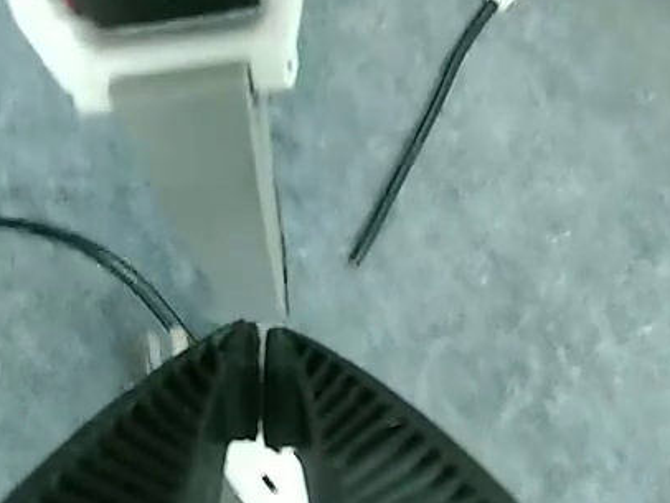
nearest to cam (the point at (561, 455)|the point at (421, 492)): point at (421, 492)
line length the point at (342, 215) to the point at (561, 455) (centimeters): 11.3
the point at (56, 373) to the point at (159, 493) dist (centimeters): 16.6
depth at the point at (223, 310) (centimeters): 25.7
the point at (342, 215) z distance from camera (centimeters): 27.4
